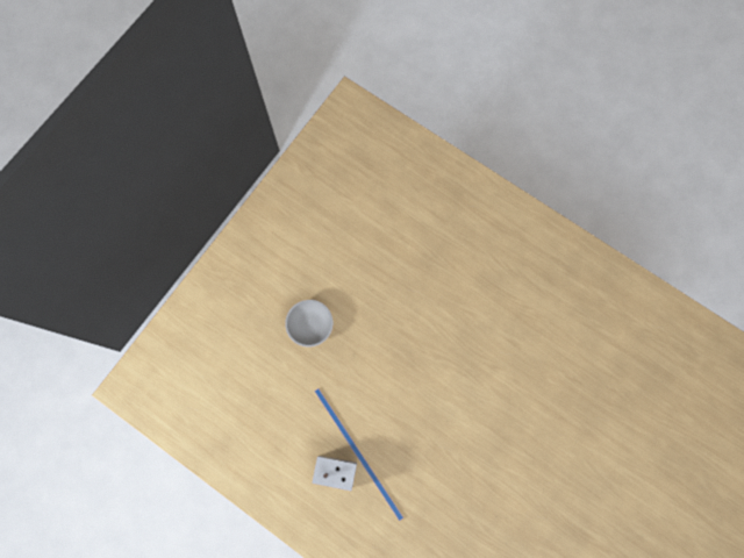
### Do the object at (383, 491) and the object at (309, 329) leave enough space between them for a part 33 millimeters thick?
yes

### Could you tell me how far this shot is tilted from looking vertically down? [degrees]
around 13°

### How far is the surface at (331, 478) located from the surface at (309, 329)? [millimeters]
around 249 millimeters

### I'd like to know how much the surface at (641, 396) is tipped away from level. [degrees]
around 0°

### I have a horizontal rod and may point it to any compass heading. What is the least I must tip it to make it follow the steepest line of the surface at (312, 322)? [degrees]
around 0°

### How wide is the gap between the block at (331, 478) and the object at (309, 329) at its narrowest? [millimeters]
around 176 millimeters

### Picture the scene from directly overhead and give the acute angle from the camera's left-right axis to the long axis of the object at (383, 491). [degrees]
around 56°

